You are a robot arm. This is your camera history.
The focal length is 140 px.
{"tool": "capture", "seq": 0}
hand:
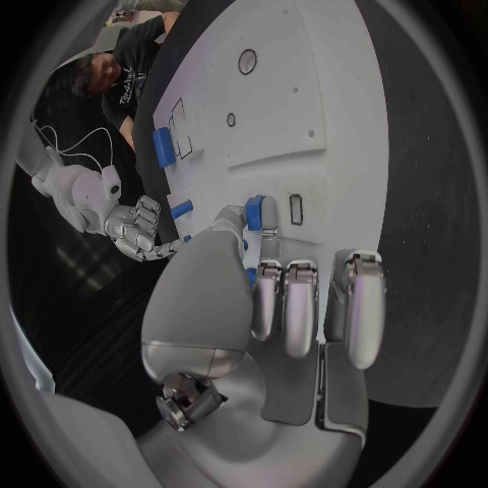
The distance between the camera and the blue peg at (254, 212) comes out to 12.9 cm.
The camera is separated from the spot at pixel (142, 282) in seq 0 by 111.3 cm.
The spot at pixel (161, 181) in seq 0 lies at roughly 33.1 cm from the camera.
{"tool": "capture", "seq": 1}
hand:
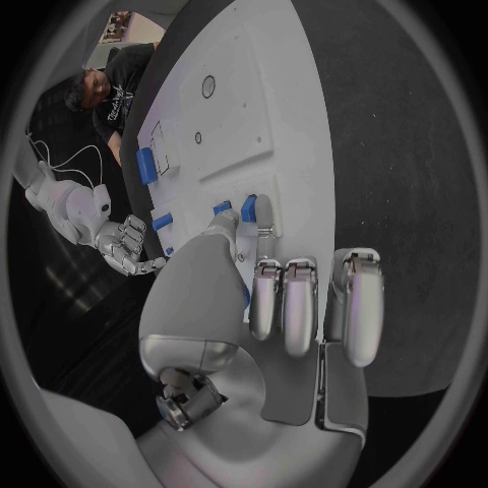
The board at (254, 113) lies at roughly 10.1 cm from the camera.
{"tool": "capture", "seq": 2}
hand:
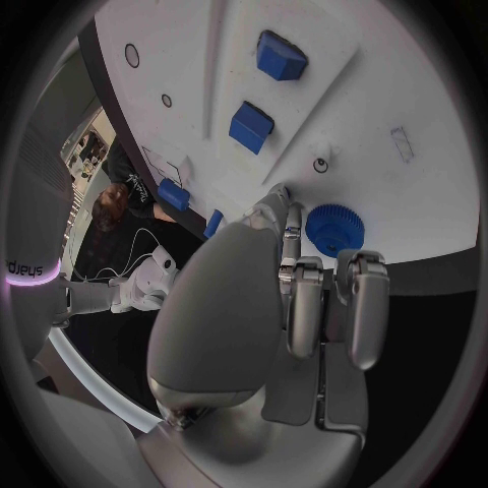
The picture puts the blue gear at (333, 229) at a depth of 10.9 cm.
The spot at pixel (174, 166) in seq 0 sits 24.0 cm from the camera.
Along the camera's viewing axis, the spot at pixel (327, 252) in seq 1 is 11.9 cm out.
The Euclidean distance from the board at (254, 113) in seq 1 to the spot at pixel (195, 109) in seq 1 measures 8.2 cm.
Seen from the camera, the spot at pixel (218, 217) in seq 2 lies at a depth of 20.4 cm.
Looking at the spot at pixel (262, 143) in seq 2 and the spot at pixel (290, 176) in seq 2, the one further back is the spot at pixel (290, 176) in seq 2.
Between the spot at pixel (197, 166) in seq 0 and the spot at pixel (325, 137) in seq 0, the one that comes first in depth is the spot at pixel (325, 137) in seq 0.
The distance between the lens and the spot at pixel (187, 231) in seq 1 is 23.5 cm.
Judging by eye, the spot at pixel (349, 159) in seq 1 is 8.5 cm from the camera.
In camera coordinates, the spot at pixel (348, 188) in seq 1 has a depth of 9.3 cm.
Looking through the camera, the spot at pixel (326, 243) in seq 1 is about 11.8 cm away.
